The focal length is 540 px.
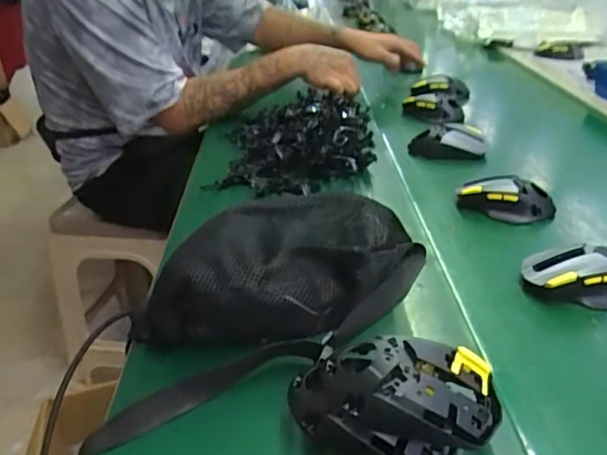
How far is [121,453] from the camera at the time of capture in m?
0.405

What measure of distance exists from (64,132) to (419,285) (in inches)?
32.71

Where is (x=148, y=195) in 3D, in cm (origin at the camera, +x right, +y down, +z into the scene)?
(-31.0, -6.5, 111.2)

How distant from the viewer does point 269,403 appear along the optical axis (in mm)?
412

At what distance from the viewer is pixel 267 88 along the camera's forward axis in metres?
0.960

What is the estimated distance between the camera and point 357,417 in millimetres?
348

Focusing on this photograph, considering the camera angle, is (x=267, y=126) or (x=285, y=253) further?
(x=267, y=126)

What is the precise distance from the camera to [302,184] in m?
0.712

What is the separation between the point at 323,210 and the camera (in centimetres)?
52.8

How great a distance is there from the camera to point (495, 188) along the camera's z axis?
631 mm

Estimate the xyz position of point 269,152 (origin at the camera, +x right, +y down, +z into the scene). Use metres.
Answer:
(-0.048, -0.106, 0.766)

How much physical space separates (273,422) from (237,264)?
0.421 ft

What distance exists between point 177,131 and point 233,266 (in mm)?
635

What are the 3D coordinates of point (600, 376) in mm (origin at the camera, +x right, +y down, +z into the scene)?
(239, 120, 418)

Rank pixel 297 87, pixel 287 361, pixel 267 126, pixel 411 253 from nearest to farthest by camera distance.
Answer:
pixel 287 361 < pixel 411 253 < pixel 267 126 < pixel 297 87

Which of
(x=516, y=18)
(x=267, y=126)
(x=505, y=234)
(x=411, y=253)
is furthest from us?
(x=516, y=18)

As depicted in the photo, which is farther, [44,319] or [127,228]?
[44,319]

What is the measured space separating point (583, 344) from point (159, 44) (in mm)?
795

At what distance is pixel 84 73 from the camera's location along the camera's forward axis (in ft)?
3.058

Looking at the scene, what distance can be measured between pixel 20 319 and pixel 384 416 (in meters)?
1.622

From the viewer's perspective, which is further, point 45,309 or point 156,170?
point 45,309

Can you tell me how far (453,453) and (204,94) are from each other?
756 millimetres

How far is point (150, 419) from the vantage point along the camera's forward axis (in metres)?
0.419
